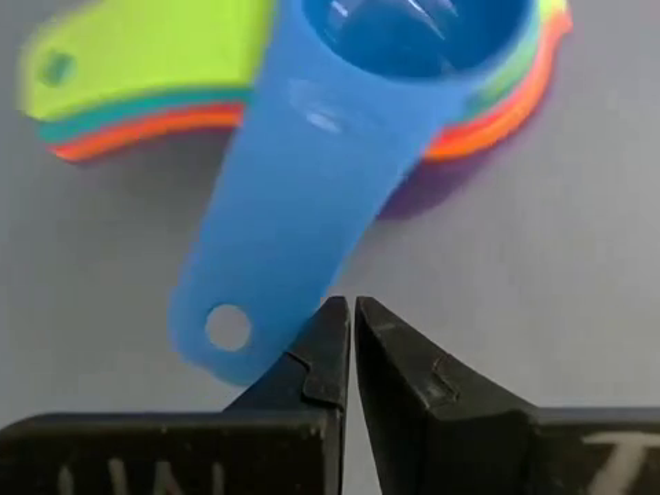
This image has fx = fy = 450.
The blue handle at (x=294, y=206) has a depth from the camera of 4 inches.
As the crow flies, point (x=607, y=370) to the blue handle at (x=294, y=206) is 5 inches.
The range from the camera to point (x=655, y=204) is 7 inches.
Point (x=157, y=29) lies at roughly 5 inches from the camera.
